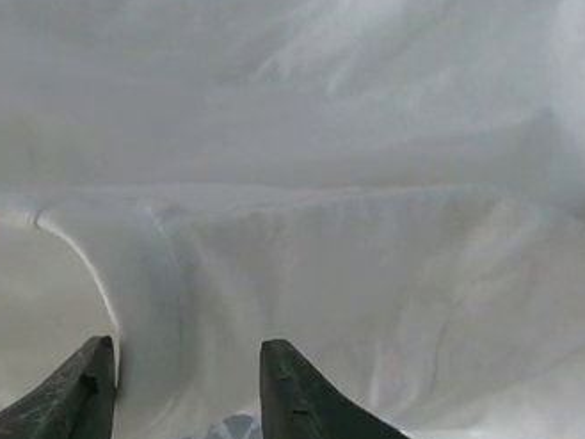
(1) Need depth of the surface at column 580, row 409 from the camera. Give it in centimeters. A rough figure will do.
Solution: About 29 centimeters.
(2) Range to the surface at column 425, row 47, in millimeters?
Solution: About 353 millimeters.
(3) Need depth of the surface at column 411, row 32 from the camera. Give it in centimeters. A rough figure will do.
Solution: About 35 centimeters.
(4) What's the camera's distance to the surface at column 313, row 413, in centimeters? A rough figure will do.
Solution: About 10 centimeters.
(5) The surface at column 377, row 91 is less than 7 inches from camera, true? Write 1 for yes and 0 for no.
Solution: 0
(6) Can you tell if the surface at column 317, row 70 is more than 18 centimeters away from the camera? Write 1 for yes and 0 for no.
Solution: 1
